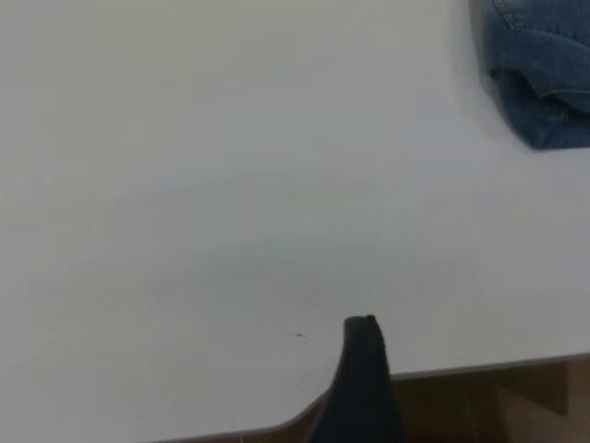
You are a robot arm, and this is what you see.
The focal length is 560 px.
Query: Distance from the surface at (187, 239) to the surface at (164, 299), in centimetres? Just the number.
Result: 5.4
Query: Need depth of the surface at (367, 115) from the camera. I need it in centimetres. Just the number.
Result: 52.0
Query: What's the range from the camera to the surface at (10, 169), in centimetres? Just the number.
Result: 49.2
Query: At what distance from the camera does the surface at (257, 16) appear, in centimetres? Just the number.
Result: 58.7
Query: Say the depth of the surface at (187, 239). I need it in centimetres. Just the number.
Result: 45.6
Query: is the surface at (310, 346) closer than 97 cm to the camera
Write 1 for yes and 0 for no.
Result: 1
